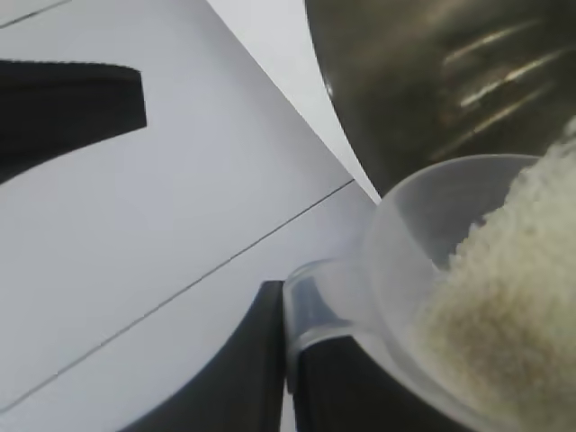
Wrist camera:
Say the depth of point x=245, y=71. 22.0 in
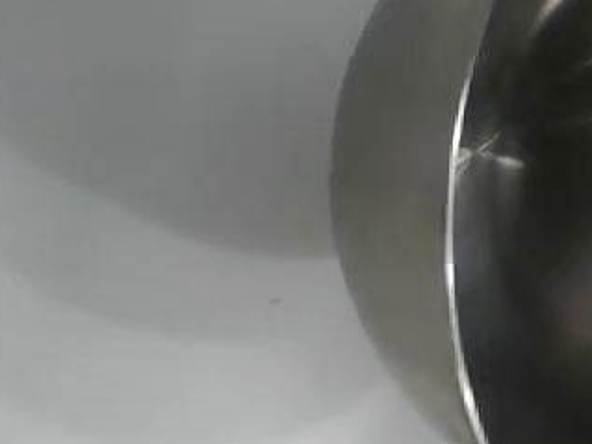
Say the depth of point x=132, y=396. 14.1 in
